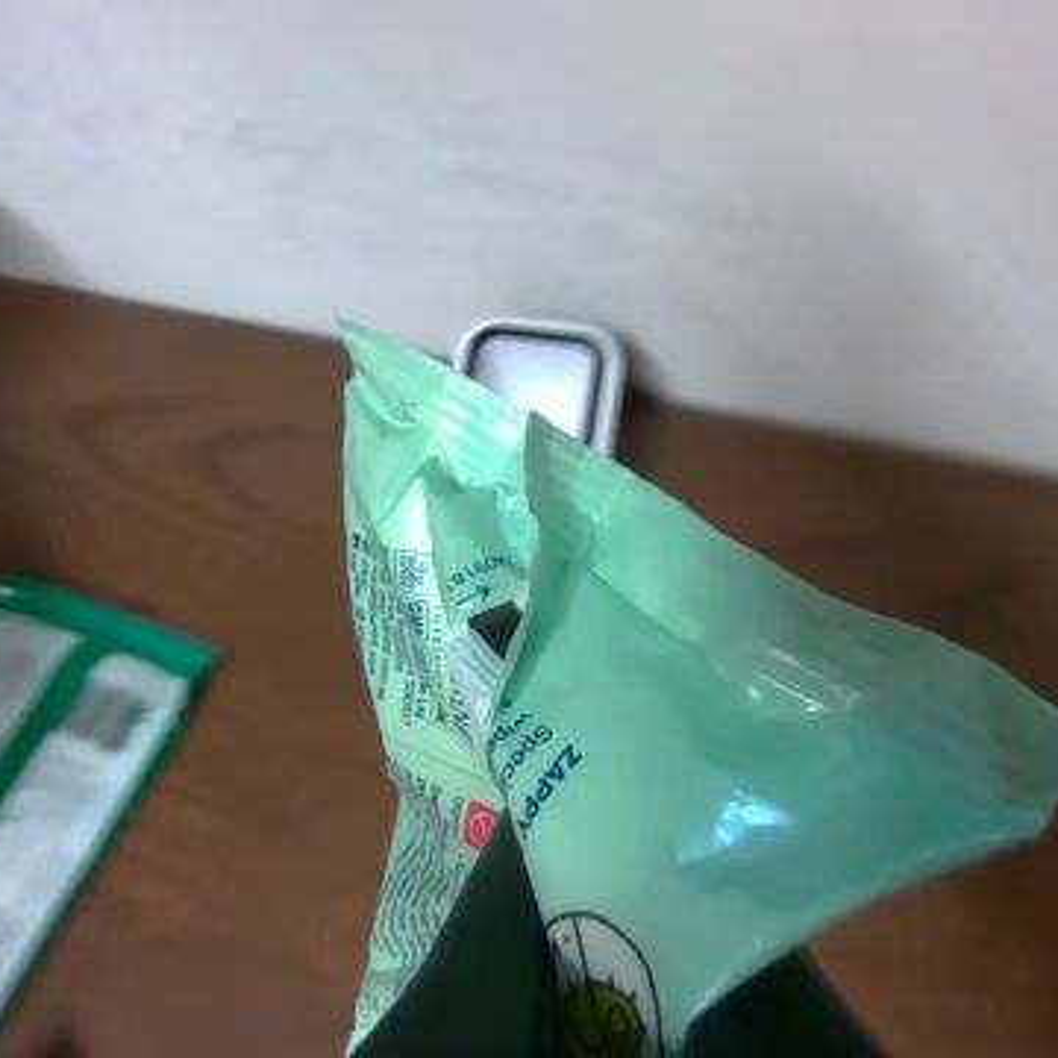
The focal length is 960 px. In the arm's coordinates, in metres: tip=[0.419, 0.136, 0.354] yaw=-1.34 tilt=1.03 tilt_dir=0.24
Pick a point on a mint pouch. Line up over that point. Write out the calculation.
Mint pouch: at (642, 739)
Spot straight below the gripper: (600, 874)
Gap right in the picture: about 0.004 m
Gap up in the picture: about 0.005 m
Picture right, in the arm's axes = (cos(yaw), sin(yaw)) = (cos(-1.34), sin(-1.34)) = (0.229, -0.973)
Picture up, in the arm's axes = (-sin(yaw), cos(yaw)) = (0.973, 0.229)
Move = gap right * picture right + gap up * picture up = 0.004 * (0.229, -0.973) + 0.005 * (0.973, 0.229) = (0.006, -0.003) m
Goal = tip + move = (0.419, 0.136) + (0.006, -0.003) = (0.425, 0.133) m
Length of the move = sqrt(0.006^2 + (-0.003)^2) = 0.007 m
Lined up before the move (within 0.02 m)? 0.007 < 0.02, so yes
